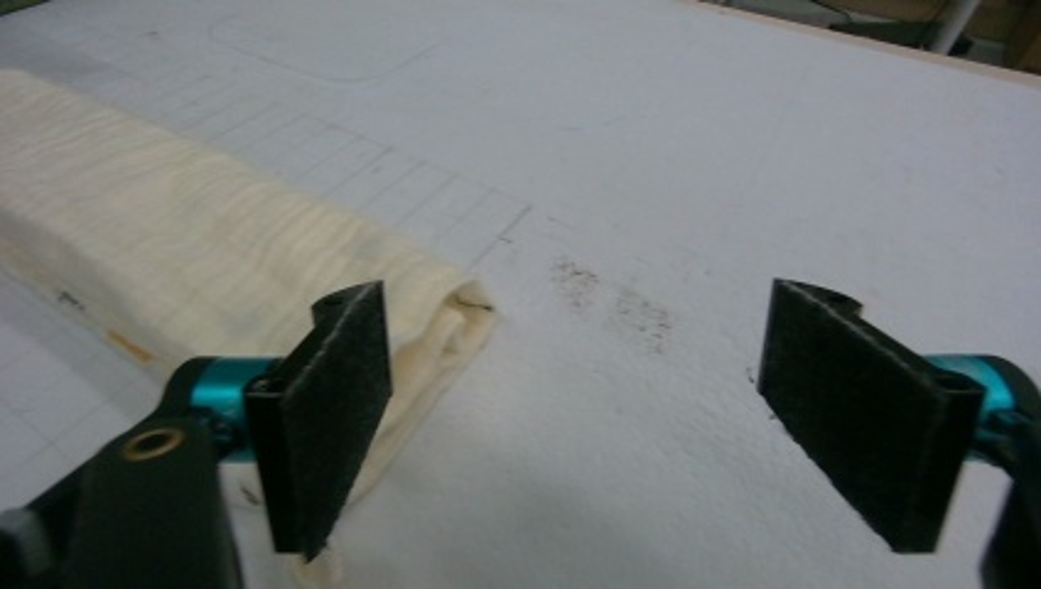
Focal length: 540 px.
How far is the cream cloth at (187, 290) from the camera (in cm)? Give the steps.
Actual size ~ 7.7 cm
Edges: (142, 362), (262, 174)
Size in the image = sqrt((262 - 142)**2 + (362 - 174)**2) = 223 px
Distance = focal length * actual size / size in the image = 540 * 7.7 / 223 = 18.6 cm
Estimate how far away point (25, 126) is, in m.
0.223
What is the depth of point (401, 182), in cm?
23.6
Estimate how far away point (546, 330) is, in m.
0.182
